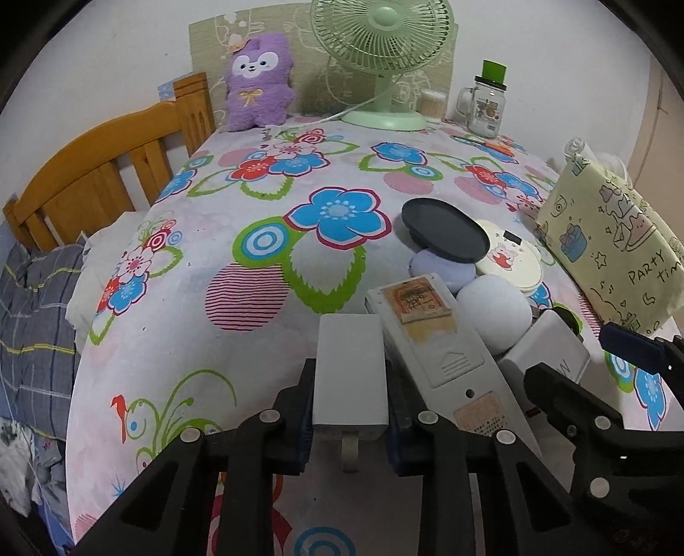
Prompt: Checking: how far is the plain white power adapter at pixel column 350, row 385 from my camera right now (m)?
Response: 0.087 meters

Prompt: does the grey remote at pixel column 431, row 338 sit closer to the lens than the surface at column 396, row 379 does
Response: No

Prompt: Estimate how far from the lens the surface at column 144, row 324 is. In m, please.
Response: 0.140 meters

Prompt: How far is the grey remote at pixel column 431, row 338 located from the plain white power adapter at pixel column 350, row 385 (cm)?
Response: 5.1 centimeters

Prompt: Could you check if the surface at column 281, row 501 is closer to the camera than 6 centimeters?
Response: No

